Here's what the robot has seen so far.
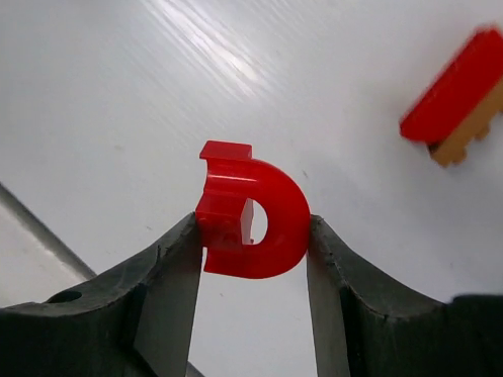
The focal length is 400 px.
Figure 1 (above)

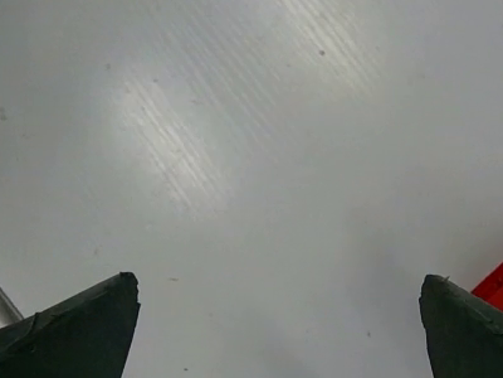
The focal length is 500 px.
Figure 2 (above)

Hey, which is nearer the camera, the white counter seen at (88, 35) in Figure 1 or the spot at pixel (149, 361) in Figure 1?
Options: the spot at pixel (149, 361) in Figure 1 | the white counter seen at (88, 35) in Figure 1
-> the spot at pixel (149, 361) in Figure 1
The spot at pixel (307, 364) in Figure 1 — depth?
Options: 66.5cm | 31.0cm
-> 31.0cm
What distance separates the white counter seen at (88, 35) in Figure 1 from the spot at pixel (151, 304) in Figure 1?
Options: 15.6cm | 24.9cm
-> 24.9cm
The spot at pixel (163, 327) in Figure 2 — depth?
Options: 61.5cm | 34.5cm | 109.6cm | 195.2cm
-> 34.5cm
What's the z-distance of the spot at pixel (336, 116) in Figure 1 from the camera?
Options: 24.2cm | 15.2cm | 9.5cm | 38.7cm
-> 24.2cm
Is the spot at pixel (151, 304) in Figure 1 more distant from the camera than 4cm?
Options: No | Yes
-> Yes
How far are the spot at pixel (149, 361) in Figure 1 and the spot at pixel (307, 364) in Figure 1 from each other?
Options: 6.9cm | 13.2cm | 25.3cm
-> 25.3cm
